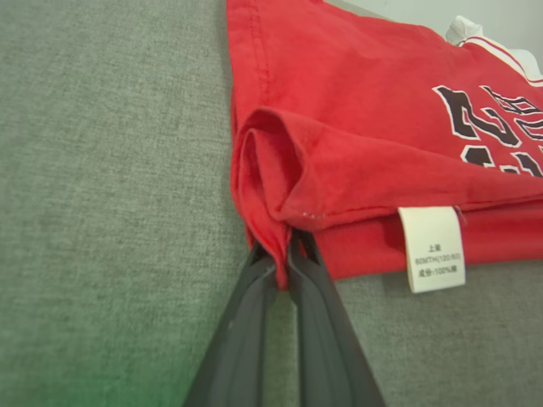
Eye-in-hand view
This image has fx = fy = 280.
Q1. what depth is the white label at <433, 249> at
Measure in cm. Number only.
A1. 10.3

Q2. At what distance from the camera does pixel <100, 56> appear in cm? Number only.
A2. 12.3

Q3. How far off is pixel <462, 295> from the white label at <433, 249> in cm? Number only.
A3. 3.9

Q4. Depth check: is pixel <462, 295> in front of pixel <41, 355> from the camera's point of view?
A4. No

